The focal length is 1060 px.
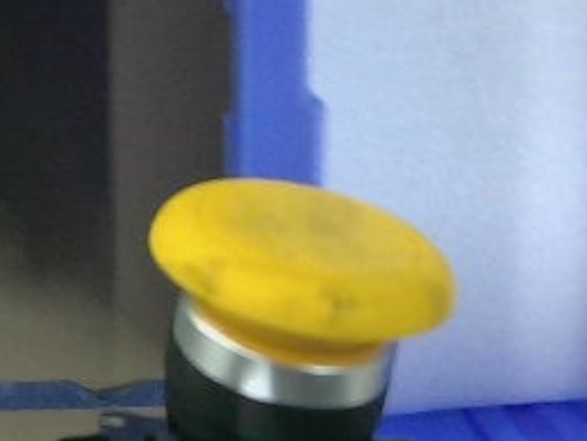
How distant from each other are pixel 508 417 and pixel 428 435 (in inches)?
1.08

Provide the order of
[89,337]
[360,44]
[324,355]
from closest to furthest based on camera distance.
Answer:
[324,355], [360,44], [89,337]

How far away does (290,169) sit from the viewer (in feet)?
0.620

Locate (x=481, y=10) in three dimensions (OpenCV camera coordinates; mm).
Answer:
(52, -59, 300)

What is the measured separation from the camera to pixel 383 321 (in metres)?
0.143

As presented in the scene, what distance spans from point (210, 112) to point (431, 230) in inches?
2.93

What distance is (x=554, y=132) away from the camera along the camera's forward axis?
0.315 m

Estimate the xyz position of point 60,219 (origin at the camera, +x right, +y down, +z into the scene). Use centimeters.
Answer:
(-7.3, 0.0, 32.6)

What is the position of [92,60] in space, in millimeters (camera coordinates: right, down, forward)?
(-60, -48, 312)

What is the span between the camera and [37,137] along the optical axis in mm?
317

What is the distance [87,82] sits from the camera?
0.314 m

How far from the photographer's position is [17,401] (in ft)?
1.129

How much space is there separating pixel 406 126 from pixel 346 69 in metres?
0.024

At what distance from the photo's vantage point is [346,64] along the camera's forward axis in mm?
298

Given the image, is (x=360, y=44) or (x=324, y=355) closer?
(x=324, y=355)

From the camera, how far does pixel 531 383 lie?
33.8cm

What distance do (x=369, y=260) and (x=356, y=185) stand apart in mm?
161

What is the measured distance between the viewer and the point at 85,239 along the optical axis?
33.0cm

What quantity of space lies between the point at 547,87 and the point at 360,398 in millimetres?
186

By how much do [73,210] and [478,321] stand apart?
0.127 metres

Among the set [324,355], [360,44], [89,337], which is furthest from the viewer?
[89,337]
